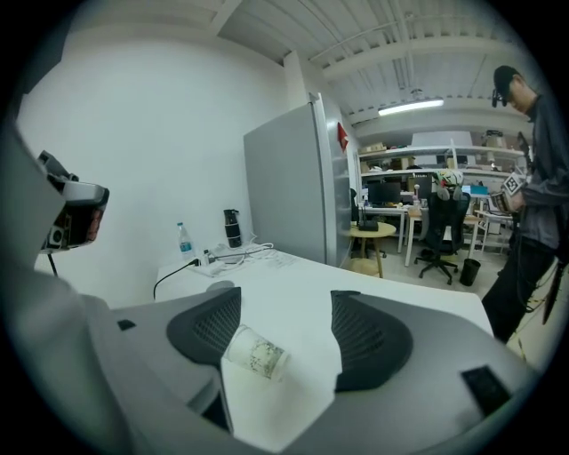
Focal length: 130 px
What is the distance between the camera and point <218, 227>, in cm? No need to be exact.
84
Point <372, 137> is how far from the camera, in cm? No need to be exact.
258
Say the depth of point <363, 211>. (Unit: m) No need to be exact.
2.31
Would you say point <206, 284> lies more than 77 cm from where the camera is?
No.
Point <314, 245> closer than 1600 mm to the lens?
Yes.
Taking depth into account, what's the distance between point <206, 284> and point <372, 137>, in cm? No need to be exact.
401
